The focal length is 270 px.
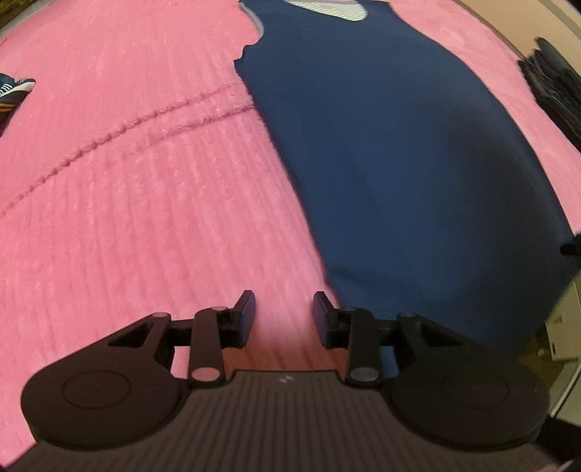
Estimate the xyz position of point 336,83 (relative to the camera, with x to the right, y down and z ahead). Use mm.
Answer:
(55, -172, 267)

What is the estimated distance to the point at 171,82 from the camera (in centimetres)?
25.2

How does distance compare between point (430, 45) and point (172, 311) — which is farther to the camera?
point (430, 45)

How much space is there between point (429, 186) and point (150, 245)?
0.809 ft

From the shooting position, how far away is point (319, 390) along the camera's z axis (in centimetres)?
5.7

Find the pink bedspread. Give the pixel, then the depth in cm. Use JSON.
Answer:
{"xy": [138, 189], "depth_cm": 20.2}

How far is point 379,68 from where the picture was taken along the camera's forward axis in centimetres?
29.5

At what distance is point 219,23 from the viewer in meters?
0.312

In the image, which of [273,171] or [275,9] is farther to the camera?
[275,9]

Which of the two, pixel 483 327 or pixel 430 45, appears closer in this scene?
pixel 483 327

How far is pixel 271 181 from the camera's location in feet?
0.711

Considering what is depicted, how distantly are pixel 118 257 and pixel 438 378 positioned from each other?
0.212 metres

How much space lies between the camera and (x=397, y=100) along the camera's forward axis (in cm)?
27.1

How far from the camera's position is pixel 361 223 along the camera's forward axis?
20.6cm

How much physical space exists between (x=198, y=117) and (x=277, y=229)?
138mm

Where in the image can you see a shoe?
(15,87)

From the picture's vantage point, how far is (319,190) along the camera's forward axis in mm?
214

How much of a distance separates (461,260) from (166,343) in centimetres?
23.2

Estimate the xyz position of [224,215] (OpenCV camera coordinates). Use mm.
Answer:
(-47, -16, 202)
